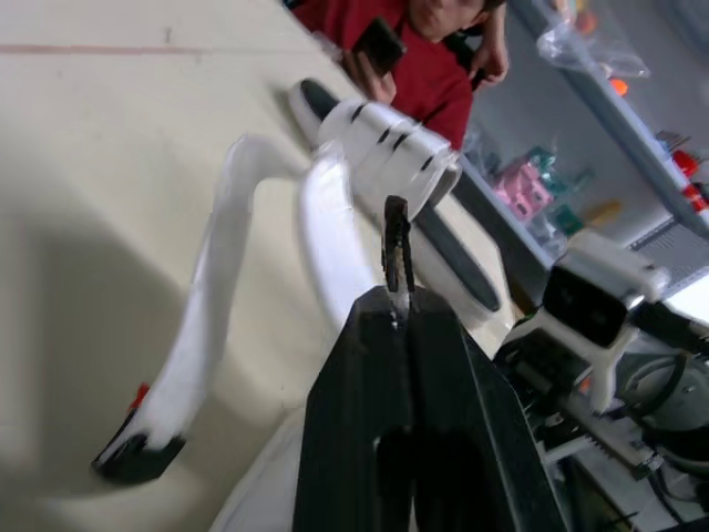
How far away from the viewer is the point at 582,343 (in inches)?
8.71

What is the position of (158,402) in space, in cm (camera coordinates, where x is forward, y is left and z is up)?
(11.5, 5.2, -3.6)

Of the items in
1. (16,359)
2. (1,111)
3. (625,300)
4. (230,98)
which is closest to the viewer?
(16,359)

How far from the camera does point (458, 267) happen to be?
359 millimetres

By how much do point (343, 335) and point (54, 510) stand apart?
0.265 ft

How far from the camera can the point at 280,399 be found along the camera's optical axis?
16.6 centimetres

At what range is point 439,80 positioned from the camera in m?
1.008

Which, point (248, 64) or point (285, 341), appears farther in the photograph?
point (248, 64)

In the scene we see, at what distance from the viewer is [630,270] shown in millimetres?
197

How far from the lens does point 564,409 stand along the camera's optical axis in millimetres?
218

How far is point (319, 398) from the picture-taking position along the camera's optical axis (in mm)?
66

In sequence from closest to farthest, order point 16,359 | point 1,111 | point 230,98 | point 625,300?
point 16,359
point 1,111
point 625,300
point 230,98

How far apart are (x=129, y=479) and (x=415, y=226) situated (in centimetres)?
27.8

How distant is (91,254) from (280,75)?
1.035 feet

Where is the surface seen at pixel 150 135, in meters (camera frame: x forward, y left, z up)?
(0.203, 0.097, 0.061)

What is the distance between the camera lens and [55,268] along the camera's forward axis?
5.08 inches

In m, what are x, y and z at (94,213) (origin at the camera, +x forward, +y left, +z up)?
(0.152, 0.092, 0.019)

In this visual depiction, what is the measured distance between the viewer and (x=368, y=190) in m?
0.347

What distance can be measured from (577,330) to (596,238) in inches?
1.87

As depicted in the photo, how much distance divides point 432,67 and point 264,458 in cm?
102.7

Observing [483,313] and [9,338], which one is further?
[483,313]

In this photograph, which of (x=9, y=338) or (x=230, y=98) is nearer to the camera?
(x=9, y=338)

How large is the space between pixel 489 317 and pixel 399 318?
0.309 m
